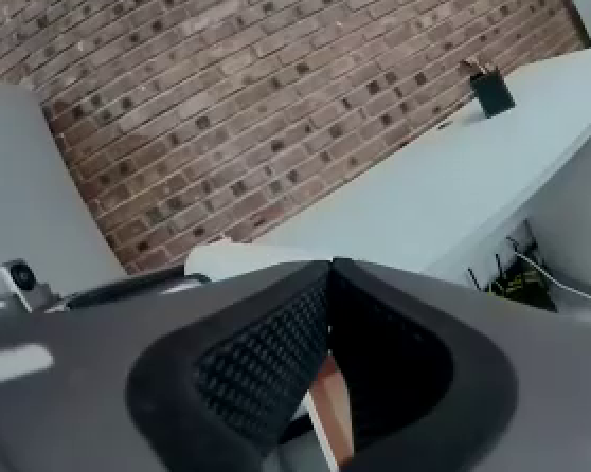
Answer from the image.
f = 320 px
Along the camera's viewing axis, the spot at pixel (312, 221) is 94.1 centimetres out.
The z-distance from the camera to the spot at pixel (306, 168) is 102.7 centimetres.
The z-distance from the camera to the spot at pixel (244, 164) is 100.4 centimetres.
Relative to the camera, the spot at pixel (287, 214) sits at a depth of 106.6 centimetres.
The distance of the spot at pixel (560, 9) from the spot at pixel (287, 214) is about 156.5 centimetres.
